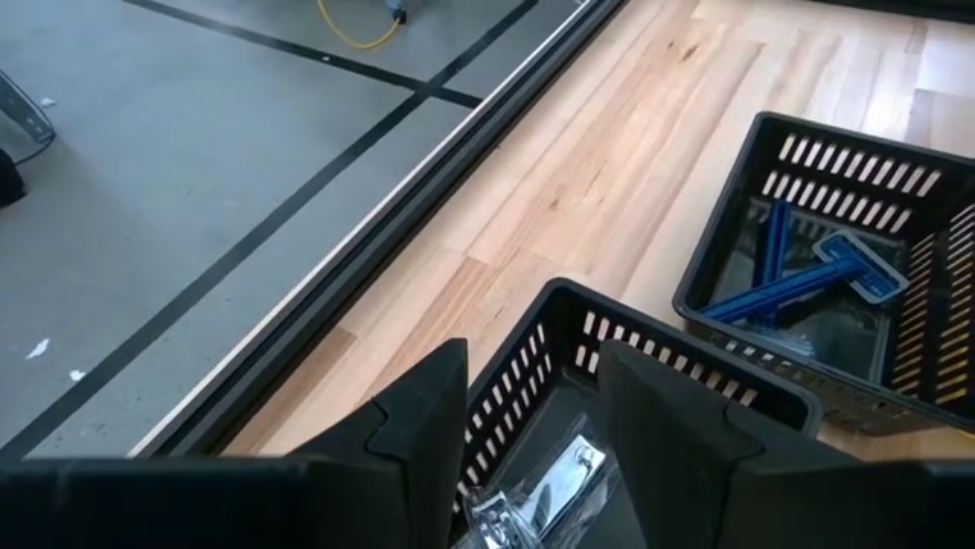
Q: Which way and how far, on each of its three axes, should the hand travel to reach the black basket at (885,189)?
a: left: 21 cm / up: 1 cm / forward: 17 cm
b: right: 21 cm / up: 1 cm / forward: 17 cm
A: b
